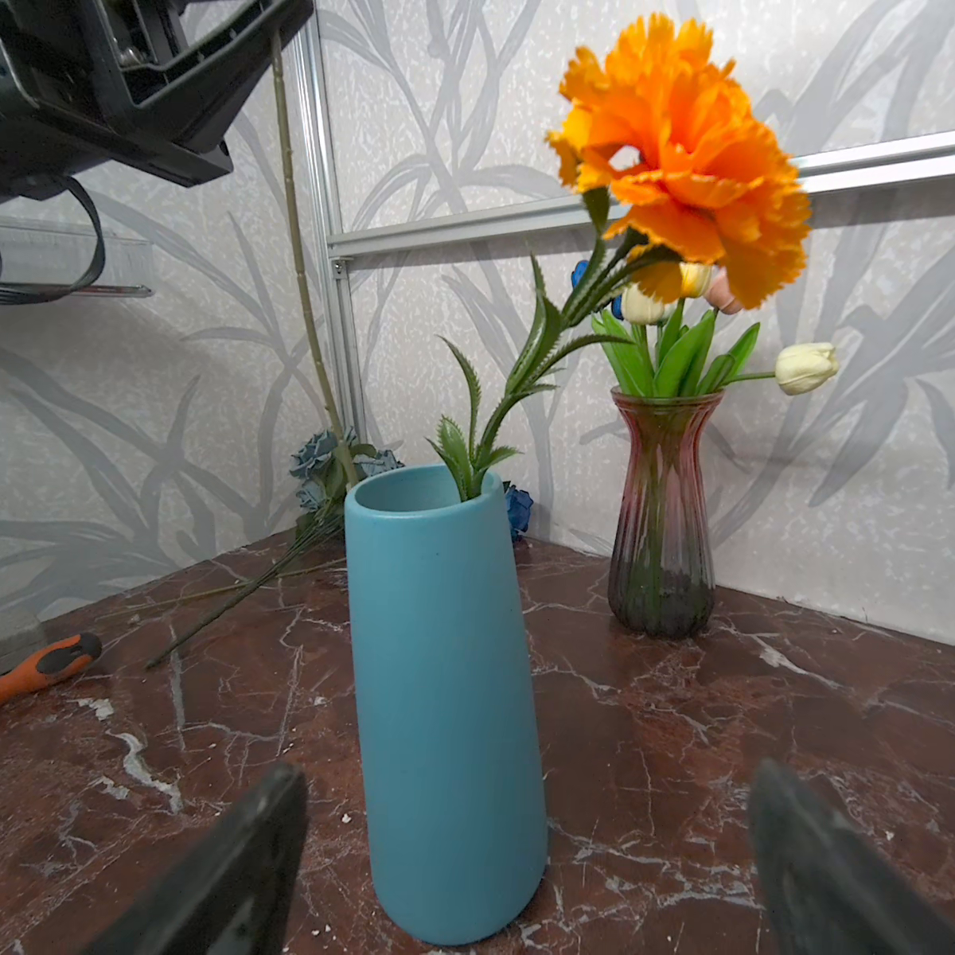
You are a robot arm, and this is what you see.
From this camera angle, which side of the blue vase should you search to find the orange marigold: left or right?
right

If we cropped this photo down to only its left half, would the orange marigold still be in it?
no

Of the statements the blue vase is nearer or the orange marigold is nearer, regarding closeness to the lens, which one is an error?
the blue vase is nearer

